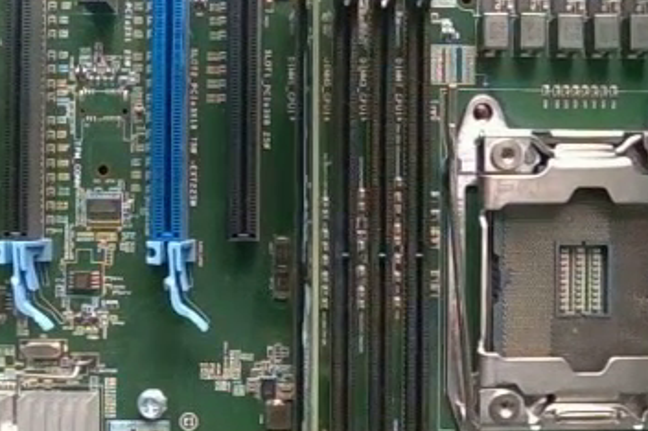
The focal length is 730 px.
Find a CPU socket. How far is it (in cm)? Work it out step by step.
Position in the image: (588, 277)
Endpoints: (583, 131), (583, 430)
Span in the image = 430 - 131 = 299 px
True span ≈ 8.3 cm
Depth = focal length · true span / span in the image = 730 · 8.3 / 299 = 20.3 cm
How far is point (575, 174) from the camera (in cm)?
19.8
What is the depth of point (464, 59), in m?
0.206
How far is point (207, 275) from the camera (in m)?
0.205
